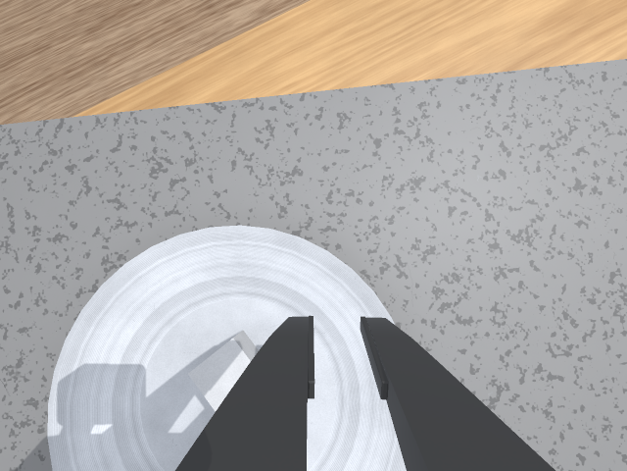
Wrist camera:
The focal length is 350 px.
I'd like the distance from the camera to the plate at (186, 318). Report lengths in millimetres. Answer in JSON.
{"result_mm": 229}
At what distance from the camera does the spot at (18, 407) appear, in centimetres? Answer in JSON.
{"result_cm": 23}
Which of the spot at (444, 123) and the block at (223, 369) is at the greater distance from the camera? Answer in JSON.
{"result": "spot at (444, 123)"}
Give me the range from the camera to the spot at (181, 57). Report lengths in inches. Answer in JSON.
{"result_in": 43}
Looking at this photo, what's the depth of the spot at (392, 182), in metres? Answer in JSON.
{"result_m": 0.24}
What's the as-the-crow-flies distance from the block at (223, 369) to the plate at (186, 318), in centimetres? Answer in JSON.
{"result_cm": 5}
